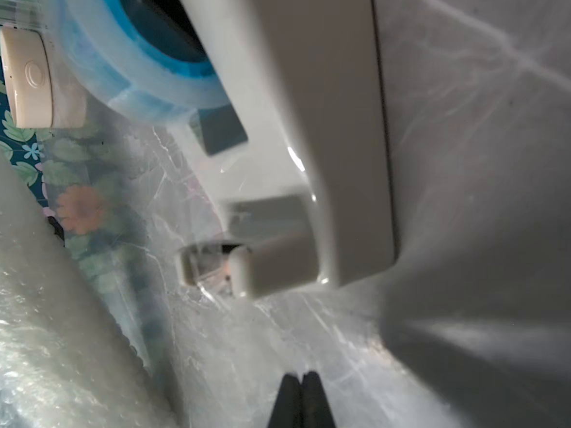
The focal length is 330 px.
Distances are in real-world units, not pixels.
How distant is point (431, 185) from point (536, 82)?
28mm

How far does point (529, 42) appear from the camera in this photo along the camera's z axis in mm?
62

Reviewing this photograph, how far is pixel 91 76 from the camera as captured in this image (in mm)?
73

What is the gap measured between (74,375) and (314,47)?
232 mm

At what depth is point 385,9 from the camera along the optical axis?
0.268 ft

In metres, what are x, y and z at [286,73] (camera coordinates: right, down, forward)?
(0.000, -0.027, 0.067)

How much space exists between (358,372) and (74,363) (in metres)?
0.19

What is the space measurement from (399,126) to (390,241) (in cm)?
2.9

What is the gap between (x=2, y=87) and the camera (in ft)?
2.19

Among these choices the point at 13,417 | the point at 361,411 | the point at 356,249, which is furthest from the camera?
the point at 13,417

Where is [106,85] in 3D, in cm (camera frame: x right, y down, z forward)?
(-4.0, -2.7, 7.3)

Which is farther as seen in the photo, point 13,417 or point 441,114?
point 13,417

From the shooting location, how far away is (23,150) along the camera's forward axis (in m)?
0.69

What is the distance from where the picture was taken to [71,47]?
2.73 inches

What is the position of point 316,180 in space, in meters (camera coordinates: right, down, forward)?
(0.007, -0.007, 0.074)

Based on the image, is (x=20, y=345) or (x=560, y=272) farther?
(x=20, y=345)

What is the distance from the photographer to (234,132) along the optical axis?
0.272 feet

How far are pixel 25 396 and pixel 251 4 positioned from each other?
239mm

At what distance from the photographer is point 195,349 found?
0.21m

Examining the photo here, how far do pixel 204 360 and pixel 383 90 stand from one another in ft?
0.59

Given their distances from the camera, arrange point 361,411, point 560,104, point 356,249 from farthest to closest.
point 361,411 → point 356,249 → point 560,104

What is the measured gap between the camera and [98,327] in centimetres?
22.9

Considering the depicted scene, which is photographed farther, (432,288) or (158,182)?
(158,182)
